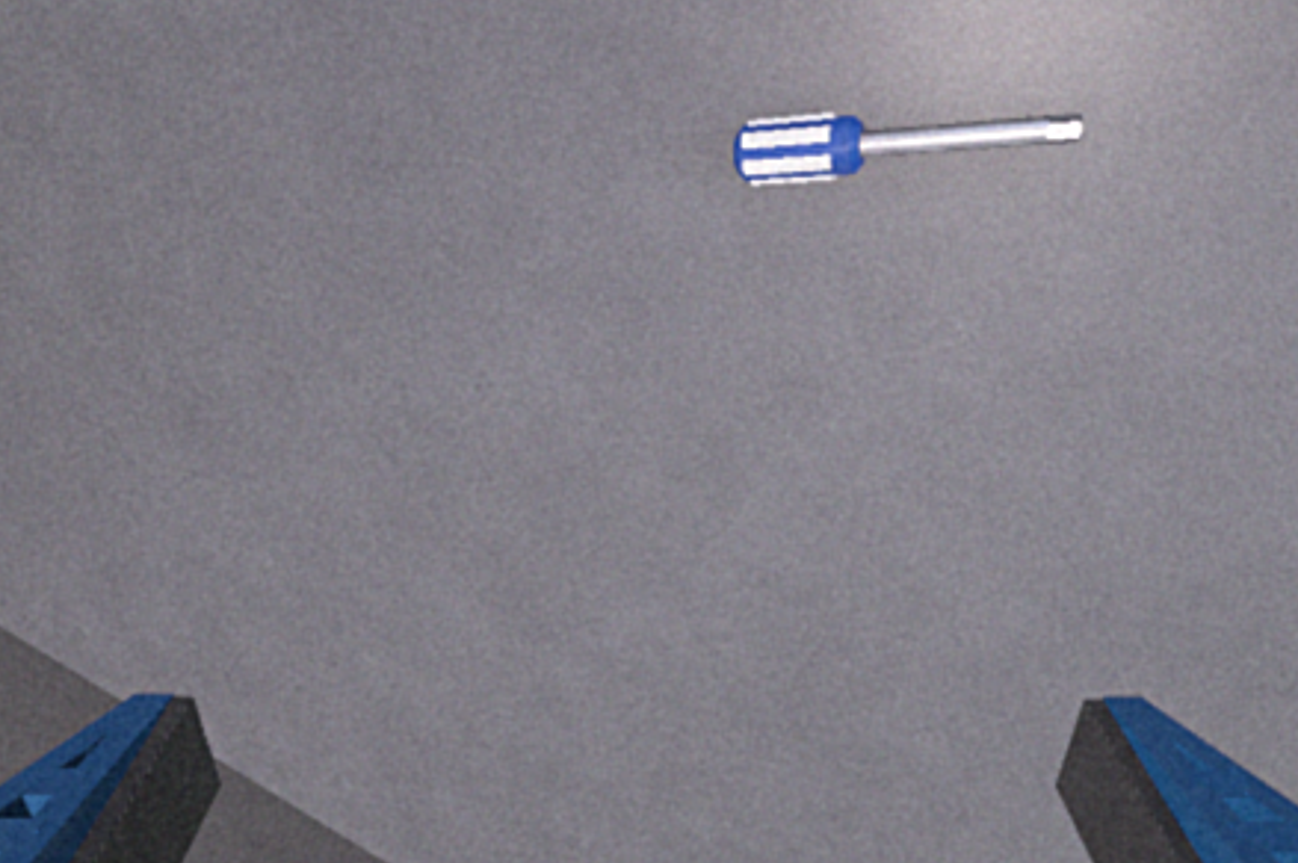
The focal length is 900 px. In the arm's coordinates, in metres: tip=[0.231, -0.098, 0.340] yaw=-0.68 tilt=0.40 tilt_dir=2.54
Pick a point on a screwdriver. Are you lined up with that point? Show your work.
Screwdriver: at (853, 140)
Spot straight below the gripper: (957, 156)
Offset right in the picture ~ -0.035 m
Offset up in the picture ~ 0.007 m
Picture right, in the arm's axes = (cos(yaw), sin(yaw)) = (cos(-0.68), sin(-0.68)) = (0.778, -0.629)
Picture up, in the arm's axes = (-sin(yaw), cos(yaw)) = (0.629, 0.778)
Move = offset right * picture right + offset up * picture up = -0.035 * (0.778, -0.629) + 0.007 * (0.629, 0.778) = (-0.023, 0.027) m
Goal = tip + move = (0.231, -0.098) + (-0.023, 0.027) = (0.208, -0.071) m
Length of the move = sqrt((-0.023)**2 + 0.027**2) = 0.035 m
Lined up (within 0.02 m)? 0.035 >= 0.02, so no
